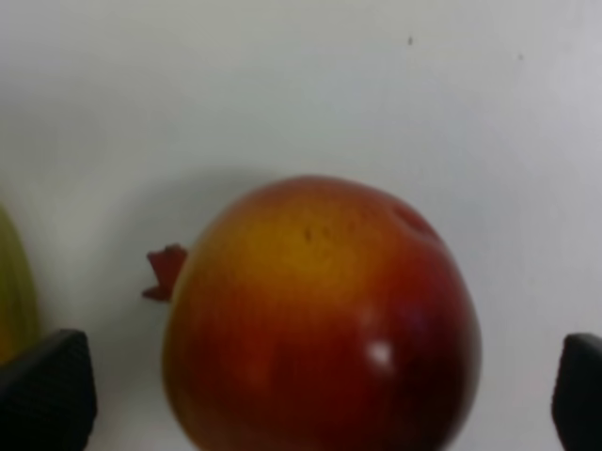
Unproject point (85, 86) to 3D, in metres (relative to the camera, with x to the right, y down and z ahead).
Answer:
(-0.062, -0.040, 0.163)

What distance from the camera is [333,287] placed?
11.3 cm

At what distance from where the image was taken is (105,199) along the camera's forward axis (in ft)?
0.566

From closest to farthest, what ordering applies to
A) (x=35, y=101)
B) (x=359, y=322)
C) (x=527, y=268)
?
(x=359, y=322)
(x=35, y=101)
(x=527, y=268)

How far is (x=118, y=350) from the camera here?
0.184 meters

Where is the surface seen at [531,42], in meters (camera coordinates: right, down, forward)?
(0.067, -0.056, 0.172)

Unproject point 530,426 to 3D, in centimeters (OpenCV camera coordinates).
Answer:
(7.7, 6.8, 19.8)

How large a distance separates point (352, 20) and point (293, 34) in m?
0.017

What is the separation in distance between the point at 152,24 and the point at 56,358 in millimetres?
97

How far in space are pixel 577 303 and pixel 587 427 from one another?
0.288ft

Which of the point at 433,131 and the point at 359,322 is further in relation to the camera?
the point at 433,131

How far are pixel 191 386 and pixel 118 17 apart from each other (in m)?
0.104

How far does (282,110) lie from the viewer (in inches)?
6.68

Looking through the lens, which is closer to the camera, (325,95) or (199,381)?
(199,381)

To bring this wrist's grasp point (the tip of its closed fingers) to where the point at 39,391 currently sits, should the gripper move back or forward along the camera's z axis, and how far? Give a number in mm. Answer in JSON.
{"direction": "back", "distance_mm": 22}

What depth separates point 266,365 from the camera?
11.2 cm

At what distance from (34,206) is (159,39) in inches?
2.40

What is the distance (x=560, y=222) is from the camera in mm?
185

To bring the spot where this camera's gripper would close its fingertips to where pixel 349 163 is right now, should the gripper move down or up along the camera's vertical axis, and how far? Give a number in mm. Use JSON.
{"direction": "up", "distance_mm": 50}

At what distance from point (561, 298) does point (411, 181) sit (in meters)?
0.064

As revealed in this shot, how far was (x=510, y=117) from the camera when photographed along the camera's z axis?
177 mm

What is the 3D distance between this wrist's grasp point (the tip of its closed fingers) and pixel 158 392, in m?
0.086

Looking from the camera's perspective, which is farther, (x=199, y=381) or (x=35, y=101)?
(x=35, y=101)

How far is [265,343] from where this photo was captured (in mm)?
113

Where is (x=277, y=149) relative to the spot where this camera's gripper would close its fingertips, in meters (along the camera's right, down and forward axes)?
(-0.012, -0.054, 0.049)

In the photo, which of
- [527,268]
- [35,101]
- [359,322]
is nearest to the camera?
[359,322]

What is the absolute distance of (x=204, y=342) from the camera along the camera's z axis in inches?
4.66
